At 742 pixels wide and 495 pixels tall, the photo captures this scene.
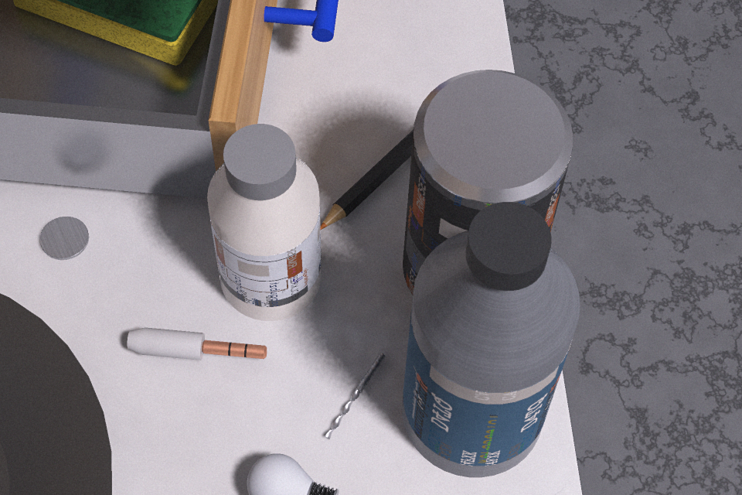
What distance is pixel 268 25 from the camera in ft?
2.345

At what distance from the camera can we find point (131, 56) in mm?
724

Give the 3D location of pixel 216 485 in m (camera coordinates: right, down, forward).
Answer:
(-0.069, 0.106, 0.623)

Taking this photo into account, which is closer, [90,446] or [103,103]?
[90,446]

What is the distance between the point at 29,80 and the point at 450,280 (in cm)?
29.6

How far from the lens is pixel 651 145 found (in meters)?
1.520

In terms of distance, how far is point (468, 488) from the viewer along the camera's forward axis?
0.624 m

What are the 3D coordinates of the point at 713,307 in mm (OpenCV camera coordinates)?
(350, 61, 1425)

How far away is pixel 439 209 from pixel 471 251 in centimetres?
8.2

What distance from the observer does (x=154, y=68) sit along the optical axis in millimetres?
720

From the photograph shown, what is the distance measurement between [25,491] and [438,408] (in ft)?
0.618

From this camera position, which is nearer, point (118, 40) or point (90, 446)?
point (90, 446)

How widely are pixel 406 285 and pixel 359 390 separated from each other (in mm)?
61

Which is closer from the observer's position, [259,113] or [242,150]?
[242,150]

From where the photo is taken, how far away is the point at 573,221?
1472 millimetres

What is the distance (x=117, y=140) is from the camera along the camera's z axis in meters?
0.648

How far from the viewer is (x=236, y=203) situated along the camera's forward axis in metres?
0.589

